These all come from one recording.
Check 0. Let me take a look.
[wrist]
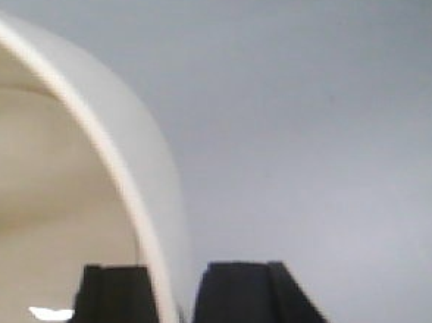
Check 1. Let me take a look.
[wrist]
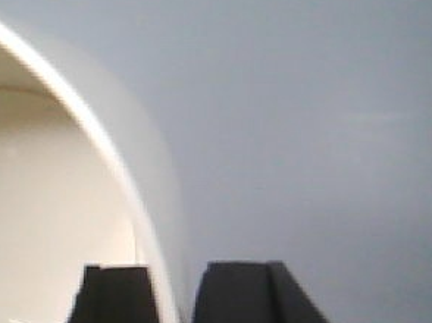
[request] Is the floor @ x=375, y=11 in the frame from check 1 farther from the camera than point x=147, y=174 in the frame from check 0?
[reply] yes
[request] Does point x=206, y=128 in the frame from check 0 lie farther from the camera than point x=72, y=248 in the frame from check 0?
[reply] yes
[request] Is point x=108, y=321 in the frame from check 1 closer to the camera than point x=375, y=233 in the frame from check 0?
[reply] yes
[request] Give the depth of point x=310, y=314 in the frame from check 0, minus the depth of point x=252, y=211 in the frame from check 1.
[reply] -1.075 metres
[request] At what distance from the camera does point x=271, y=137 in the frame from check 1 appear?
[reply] 1.241 metres
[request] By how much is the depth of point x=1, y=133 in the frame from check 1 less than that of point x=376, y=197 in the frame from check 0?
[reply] 0.996 metres
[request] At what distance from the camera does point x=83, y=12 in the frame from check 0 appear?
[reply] 1.336 metres
